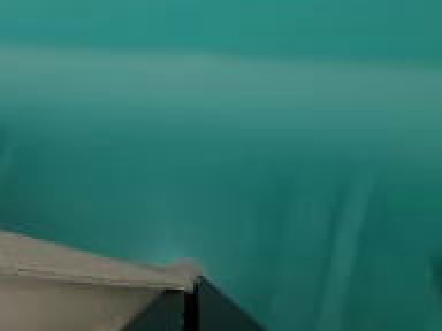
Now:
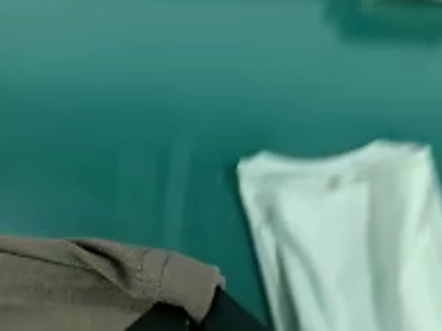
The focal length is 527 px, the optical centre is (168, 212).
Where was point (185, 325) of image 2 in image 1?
on the gripper
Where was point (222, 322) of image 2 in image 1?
on the gripper
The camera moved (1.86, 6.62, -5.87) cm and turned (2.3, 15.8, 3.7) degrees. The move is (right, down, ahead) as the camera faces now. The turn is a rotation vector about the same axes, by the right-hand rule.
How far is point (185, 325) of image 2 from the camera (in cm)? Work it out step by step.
Same point in image 1: it moves with the camera, so can't triangulate
Depth by eye: about 13.2 cm
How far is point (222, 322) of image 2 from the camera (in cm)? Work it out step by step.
Same point in image 1: it moves with the camera, so can't triangulate
Depth by eye: about 12.9 cm
